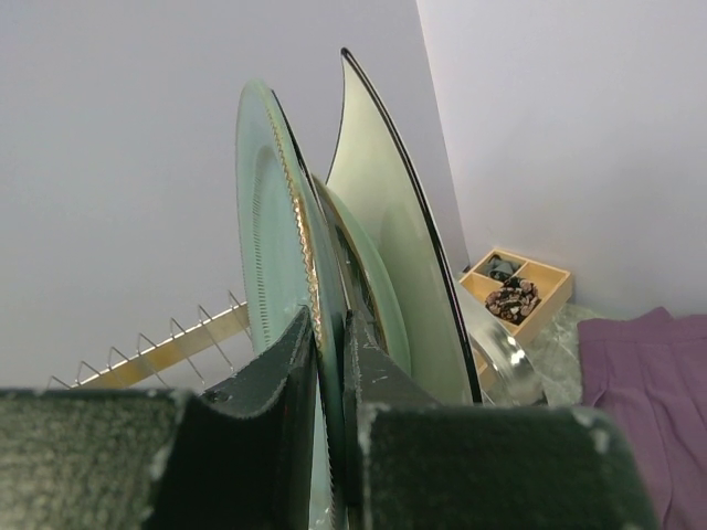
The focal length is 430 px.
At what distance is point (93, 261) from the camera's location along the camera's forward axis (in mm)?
451

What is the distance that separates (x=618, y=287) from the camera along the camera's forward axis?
70.8 centimetres

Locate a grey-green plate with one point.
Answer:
[271,221]

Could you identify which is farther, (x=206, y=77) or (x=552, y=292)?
(x=552, y=292)

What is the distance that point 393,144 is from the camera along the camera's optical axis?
0.22 meters

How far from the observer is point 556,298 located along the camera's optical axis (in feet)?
2.42

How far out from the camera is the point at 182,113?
18.90 inches

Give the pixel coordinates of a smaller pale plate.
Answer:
[372,277]

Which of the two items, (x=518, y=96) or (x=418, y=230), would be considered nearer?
(x=418, y=230)

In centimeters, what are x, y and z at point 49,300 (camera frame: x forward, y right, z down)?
(43.2, -30.6, 3.3)

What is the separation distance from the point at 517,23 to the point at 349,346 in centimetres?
61.7

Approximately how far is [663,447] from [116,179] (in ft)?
2.22

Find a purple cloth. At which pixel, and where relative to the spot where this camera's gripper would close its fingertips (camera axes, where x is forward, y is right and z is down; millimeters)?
[653,375], offset (426, 411, 128)

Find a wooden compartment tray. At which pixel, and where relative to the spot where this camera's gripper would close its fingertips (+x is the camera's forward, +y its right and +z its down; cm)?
(514, 294), offset (58.0, 28.0, 2.7)

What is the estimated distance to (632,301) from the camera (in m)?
0.70

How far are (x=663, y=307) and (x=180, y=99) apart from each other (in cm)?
74.6

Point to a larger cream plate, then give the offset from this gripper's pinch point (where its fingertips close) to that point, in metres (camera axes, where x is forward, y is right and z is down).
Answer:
[392, 199], offset (0.084, 0.028, -0.054)

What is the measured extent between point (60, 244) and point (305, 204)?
40.5 cm

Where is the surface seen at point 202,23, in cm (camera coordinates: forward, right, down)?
(47.1, -16.4, -26.9)

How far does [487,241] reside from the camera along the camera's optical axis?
0.85 m

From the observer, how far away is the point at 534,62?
1.921 feet

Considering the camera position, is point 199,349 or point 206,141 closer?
point 199,349
